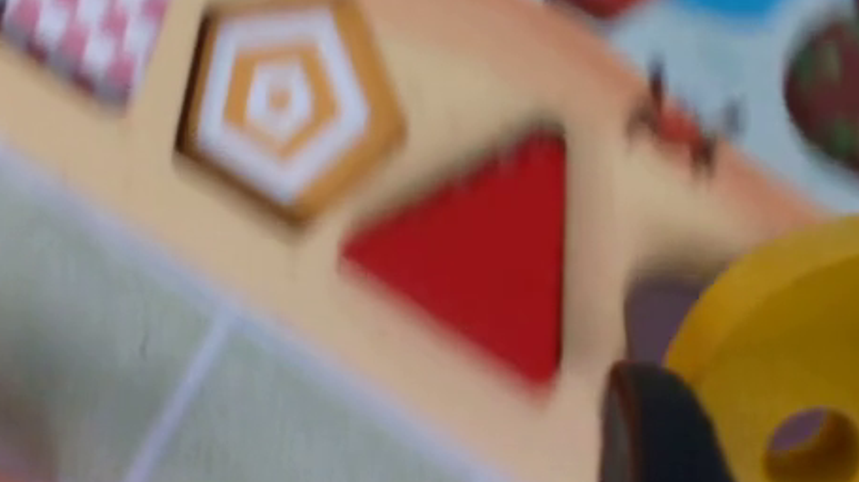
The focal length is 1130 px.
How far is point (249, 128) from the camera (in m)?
0.177
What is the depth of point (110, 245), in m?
0.182
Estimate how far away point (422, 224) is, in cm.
16.7
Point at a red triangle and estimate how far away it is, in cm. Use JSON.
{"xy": [481, 253], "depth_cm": 16.4}
